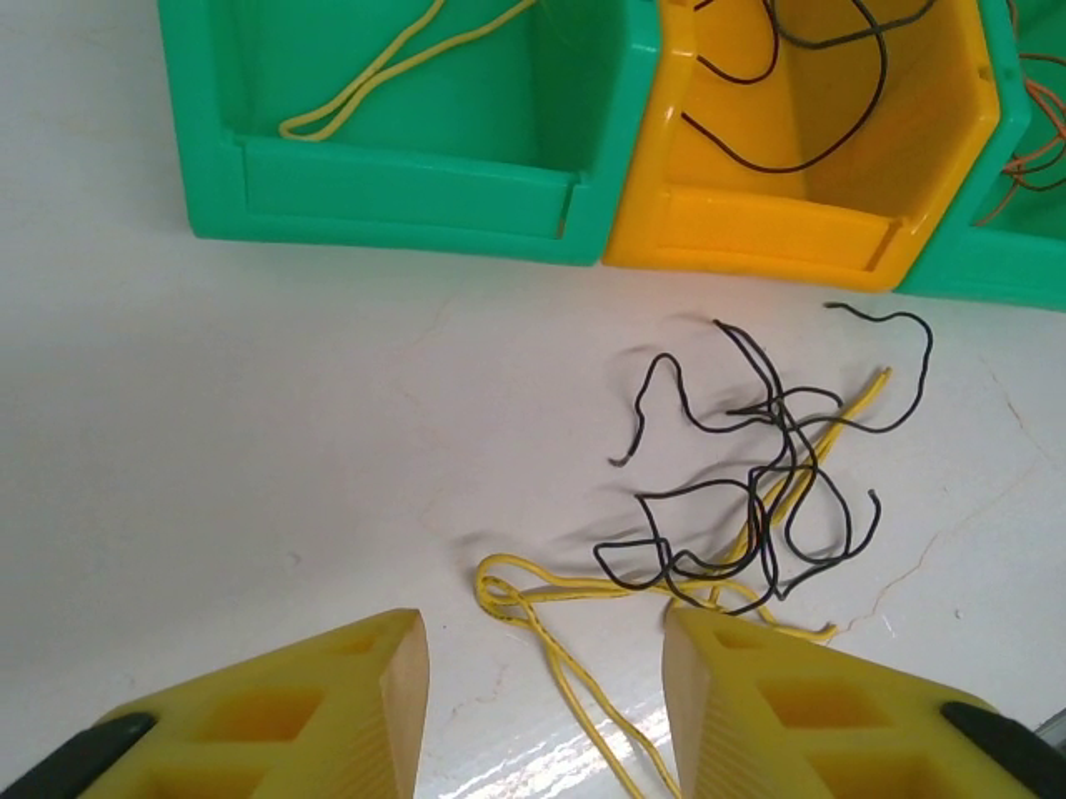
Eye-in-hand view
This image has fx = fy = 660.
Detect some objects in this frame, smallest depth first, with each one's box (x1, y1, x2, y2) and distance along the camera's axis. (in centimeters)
1. yellow wire: [475, 370, 891, 799]; 20.5 cm
2. yellow plastic bin: [605, 0, 999, 291]; 22.5 cm
3. green plastic bin: [160, 0, 661, 265]; 24.1 cm
4. black wire: [593, 303, 933, 616]; 24.6 cm
5. green plastic bin: [901, 0, 1066, 310]; 25.2 cm

